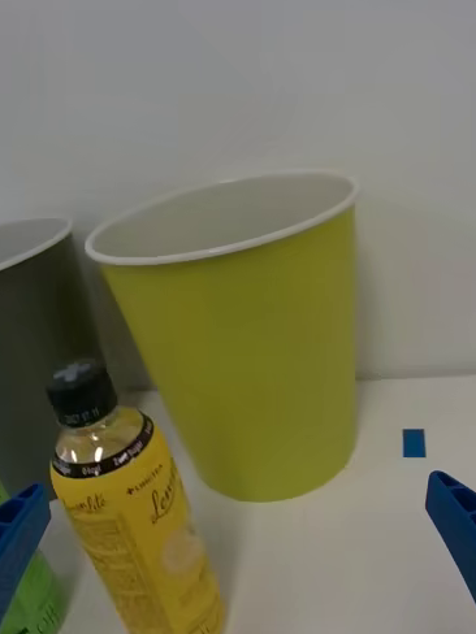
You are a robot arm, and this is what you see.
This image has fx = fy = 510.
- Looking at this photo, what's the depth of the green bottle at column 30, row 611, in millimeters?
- 328 millimeters.
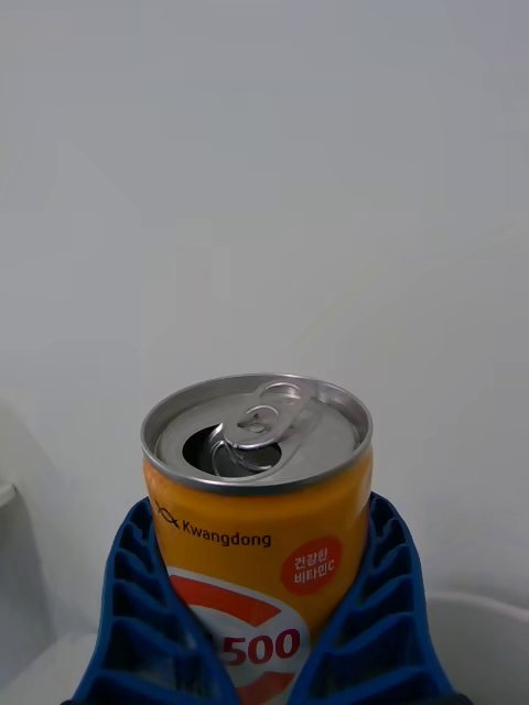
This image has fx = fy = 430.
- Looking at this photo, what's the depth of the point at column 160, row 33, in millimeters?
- 261 millimeters.
